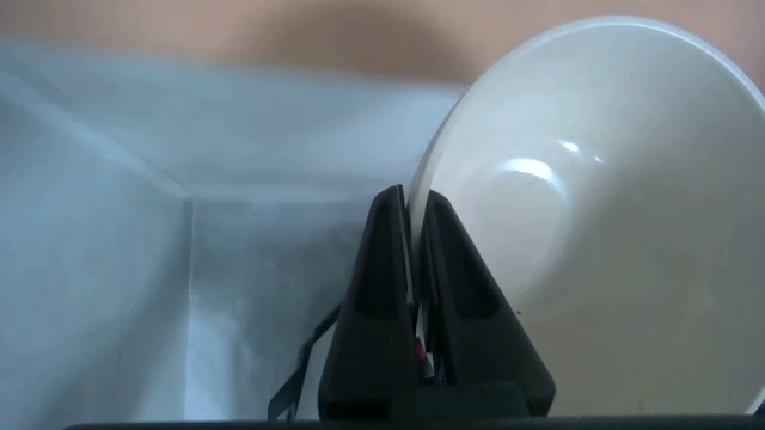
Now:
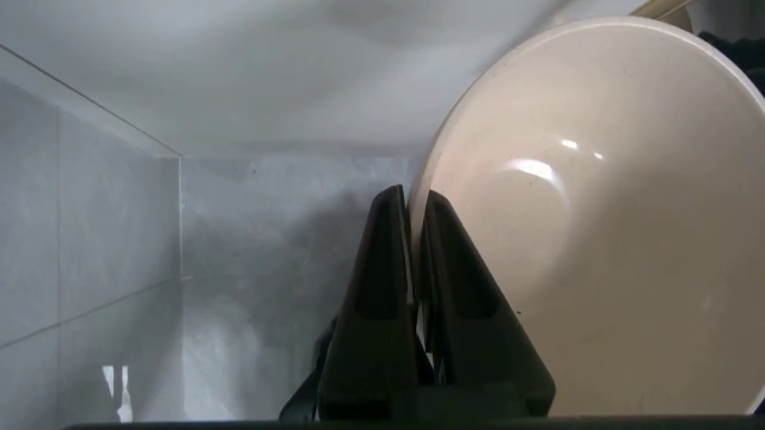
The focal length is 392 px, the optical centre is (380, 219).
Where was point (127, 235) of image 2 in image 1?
[158, 260]
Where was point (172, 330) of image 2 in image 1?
[180, 340]
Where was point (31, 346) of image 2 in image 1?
[105, 337]
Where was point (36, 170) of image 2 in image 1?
[117, 213]
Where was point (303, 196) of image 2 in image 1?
[295, 230]
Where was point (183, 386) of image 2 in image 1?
[184, 391]
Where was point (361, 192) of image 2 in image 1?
[344, 228]
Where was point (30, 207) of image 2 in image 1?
[112, 238]
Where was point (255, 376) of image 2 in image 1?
[247, 384]
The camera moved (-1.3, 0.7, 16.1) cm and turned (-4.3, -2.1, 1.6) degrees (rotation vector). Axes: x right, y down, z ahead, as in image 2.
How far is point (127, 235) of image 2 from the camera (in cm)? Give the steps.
Match in image 1: (158, 260)
Lens distortion: small
With the camera's turn undone = (158, 260) rotated by (4.3, 2.1, -1.6) degrees = (179, 236)
Disparity in x = 179 − 127 = 52 px
Pixels from centre = 179 − 380 = -201 px
Depth = (focal length × move right − pixels from centre × move ahead) ÷ disparity = (392 × (-1.3) − (-201) × 16.1) ÷ 52 = (-509.6 − (-3236.1)) ÷ 52 = 2726.5 ÷ 52 = 52.4 cm
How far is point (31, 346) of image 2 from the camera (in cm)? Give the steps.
Match in image 1: (105, 337)
Lens distortion: small
With the camera's turn undone = (105, 337) rotated by (4.3, 2.1, -1.6) degrees = (134, 310)
Disparity in x = 134 − 31 = 103 px
Pixels from centre = 134 − 380 = -246 px
Depth = (focal length × move right − pixels from centre × move ahead) ÷ disparity = (392 × (-1.3) − (-246) × 16.1) ÷ 103 = (-509.6 − (-3960.6)) ÷ 103 = 3451 ÷ 103 = 33.5 cm
